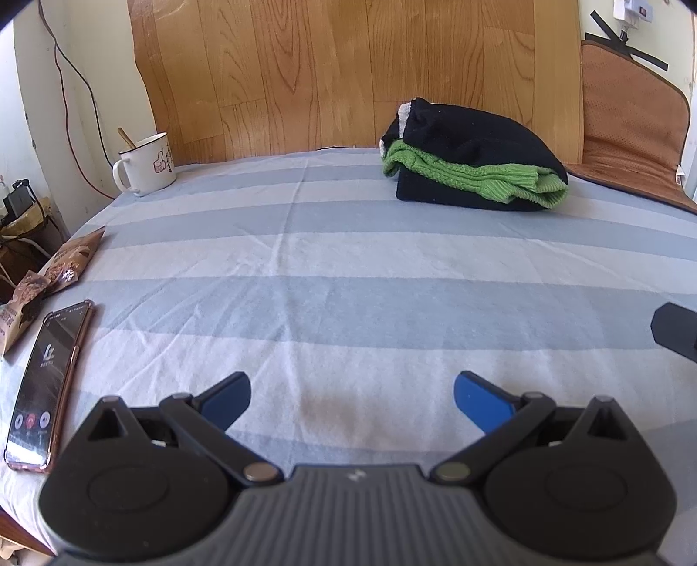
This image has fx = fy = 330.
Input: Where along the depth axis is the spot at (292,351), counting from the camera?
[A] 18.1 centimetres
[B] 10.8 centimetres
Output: A
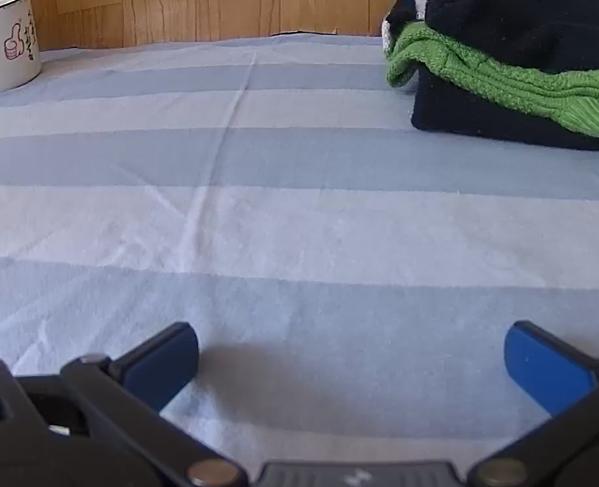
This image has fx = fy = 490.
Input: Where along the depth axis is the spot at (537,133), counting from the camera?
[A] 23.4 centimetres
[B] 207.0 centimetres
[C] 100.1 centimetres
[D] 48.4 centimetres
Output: A
